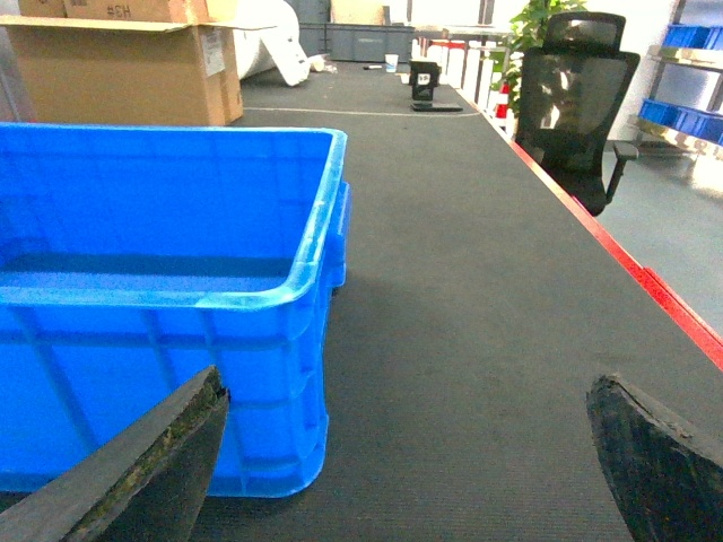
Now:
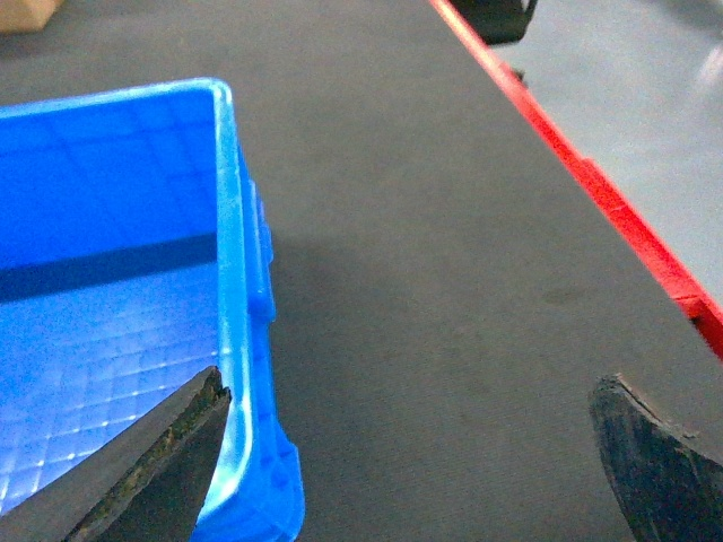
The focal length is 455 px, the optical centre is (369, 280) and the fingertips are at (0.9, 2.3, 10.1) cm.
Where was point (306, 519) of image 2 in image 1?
[322, 474]
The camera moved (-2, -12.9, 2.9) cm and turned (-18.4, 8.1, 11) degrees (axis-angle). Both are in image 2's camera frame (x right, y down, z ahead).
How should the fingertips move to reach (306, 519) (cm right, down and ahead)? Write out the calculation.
Same point in image 1: (322, 474)
Lens distortion: small
With the camera's turn undone = (322, 474) rotated by (18.4, -8.1, -11) degrees = (284, 331)
Disparity in y = 331 - 519 = -188 px
Pixels from centre = 331 - 280 = 51 px
Depth = (focal length · move down - pixels from centre · move ahead) / disparity = (455 · (-12.9) - 51 · 2.9) / (-188) = (-5869.5 - 147.9) / (-188) = -6017.4 / (-188) = 32.0 cm
Right of the camera ≈ -4.5 cm
Down from the camera ≈ 17.0 cm
Offset = (right, down, depth) - fingertips = (-4.5, 17.0, 32.0) - (0.9, 2.3, 10.1) = (-5.4, 14.7, 21.9) cm
Between the fingers? no
